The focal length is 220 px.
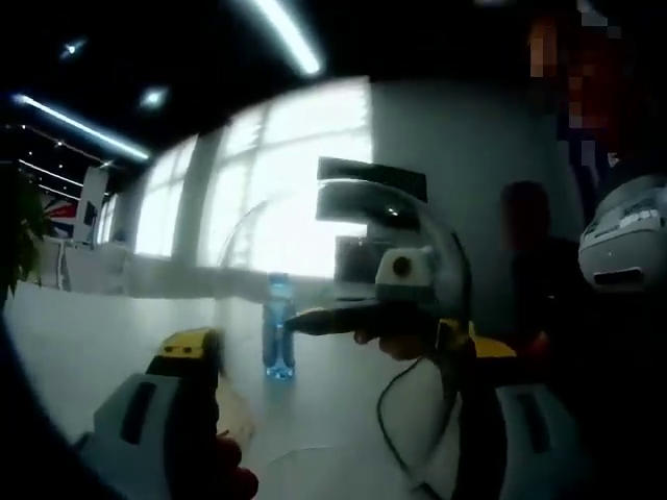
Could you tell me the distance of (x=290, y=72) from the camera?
6.915 feet

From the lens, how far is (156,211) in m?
2.689

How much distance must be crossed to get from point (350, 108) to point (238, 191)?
53.13 inches

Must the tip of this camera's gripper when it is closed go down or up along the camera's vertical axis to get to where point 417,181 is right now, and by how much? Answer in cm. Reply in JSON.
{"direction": "up", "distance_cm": 40.9}

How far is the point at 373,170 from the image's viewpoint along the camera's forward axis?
1.201 metres

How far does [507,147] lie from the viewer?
3.709 feet

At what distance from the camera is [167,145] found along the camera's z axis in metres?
2.839

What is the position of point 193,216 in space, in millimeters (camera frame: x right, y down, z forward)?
(-1784, -322, 2257)

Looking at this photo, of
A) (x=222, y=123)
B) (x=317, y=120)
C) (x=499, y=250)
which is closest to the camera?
(x=499, y=250)

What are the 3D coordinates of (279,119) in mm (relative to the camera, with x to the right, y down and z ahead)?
(-626, -1304, 2009)

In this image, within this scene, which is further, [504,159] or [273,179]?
[273,179]

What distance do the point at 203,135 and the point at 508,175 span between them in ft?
12.109

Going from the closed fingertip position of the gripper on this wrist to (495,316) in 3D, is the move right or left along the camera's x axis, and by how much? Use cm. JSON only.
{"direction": "right", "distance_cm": 96.6}

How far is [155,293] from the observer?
2328mm

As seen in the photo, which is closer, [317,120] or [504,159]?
[504,159]

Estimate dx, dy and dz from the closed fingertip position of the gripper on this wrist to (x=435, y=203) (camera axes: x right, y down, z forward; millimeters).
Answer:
(613, -297, 1165)

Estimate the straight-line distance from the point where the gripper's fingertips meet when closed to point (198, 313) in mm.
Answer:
920

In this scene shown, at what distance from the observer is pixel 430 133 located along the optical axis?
138.3 centimetres

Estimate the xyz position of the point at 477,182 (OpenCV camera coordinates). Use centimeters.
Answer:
(91.5, -39.3, 120.3)

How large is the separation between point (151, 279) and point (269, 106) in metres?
3.003

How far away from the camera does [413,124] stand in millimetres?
1453

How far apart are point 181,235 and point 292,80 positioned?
237.0 cm

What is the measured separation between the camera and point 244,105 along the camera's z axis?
233.0cm

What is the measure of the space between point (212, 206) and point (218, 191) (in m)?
0.188

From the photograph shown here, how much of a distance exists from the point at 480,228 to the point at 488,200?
202mm

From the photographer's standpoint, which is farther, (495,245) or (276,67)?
(276,67)

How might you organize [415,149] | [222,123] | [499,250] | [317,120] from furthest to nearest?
[222,123] → [317,120] → [415,149] → [499,250]
